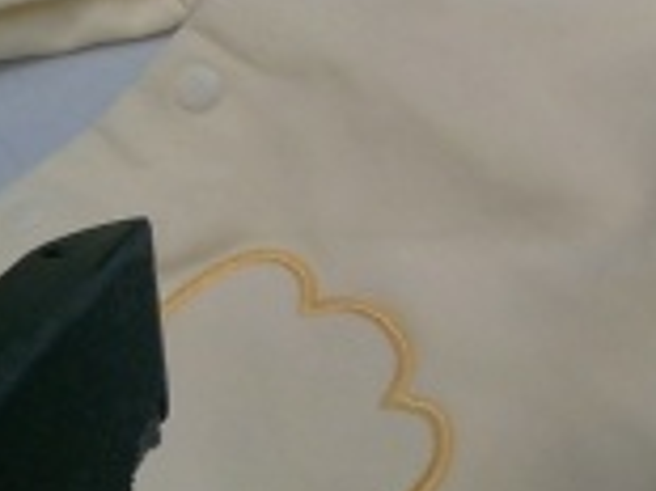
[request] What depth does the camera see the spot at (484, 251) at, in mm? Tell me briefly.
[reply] The estimated depth of the spot at (484, 251) from the camera is 171mm.
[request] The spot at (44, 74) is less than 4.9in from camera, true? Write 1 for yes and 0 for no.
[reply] 0
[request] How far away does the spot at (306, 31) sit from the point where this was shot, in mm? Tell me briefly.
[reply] The camera is separated from the spot at (306, 31) by 190mm.
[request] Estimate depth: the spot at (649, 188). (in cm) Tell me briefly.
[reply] In this image, the depth of the spot at (649, 188) is roughly 16.8cm.
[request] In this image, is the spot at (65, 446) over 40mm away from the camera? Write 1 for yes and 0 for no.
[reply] 1
